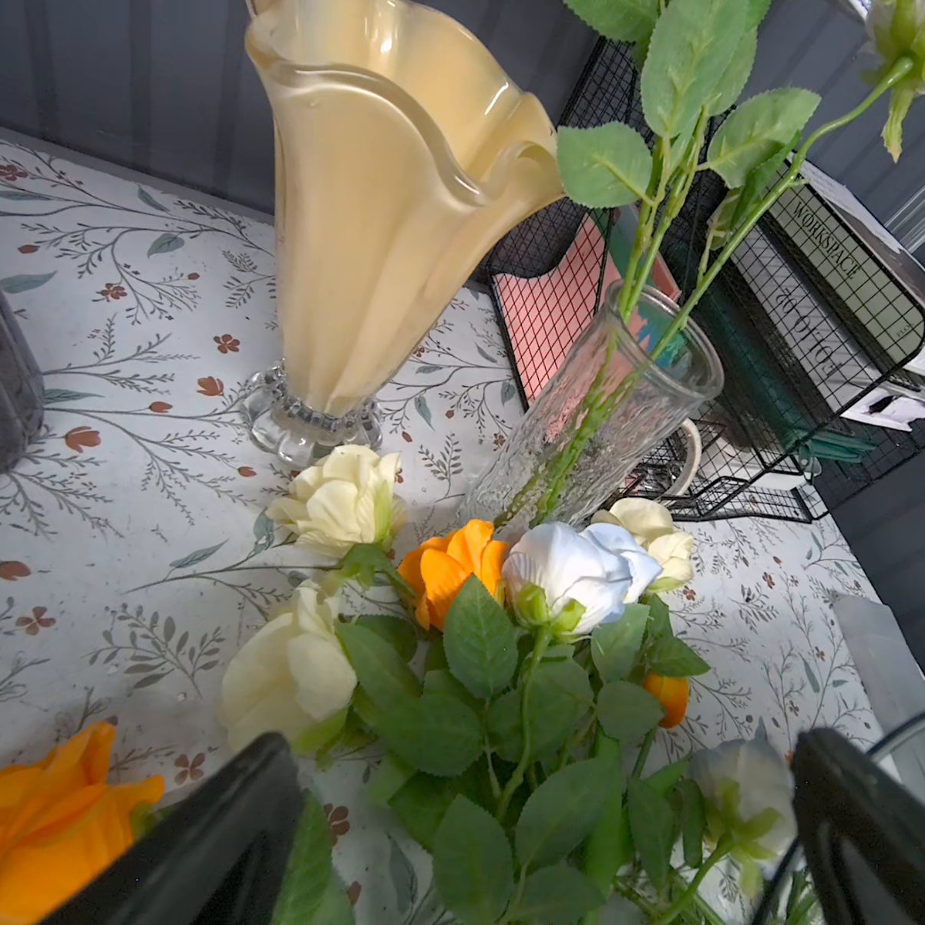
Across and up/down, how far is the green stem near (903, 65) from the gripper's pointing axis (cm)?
It's 19cm right and 14cm up.

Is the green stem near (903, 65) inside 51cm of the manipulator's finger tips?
Yes

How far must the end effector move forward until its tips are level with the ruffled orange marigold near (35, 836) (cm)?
That'd be 4cm.

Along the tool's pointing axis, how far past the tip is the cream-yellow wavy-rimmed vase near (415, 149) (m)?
Around 0.15m to go.

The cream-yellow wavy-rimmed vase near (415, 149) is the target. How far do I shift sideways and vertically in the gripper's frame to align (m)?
Shift 0.05m left and 0.10m up.

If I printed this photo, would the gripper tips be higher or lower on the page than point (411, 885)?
In the photo, the gripper tips appear higher than point (411, 885).

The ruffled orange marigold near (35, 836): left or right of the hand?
The ruffled orange marigold near (35, 836)? left.

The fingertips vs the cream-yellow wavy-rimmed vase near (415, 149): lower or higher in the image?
The fingertips are lower in the image.

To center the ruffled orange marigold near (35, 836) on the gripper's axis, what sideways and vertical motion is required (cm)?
Move 16cm left and 9cm down.

